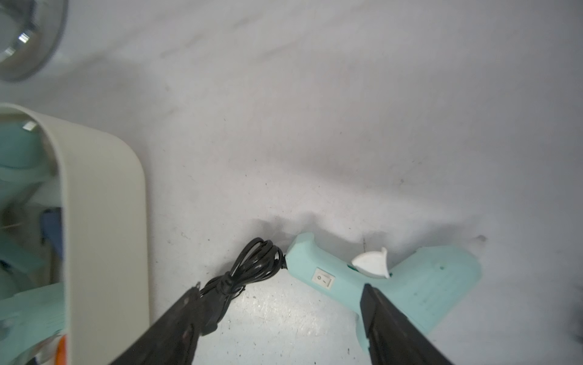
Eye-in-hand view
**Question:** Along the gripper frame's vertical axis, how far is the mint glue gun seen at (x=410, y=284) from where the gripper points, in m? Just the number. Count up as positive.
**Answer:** -0.035

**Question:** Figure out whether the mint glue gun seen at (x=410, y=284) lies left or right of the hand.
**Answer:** right

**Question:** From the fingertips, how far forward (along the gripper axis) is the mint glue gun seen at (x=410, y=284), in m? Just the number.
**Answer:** 0.036

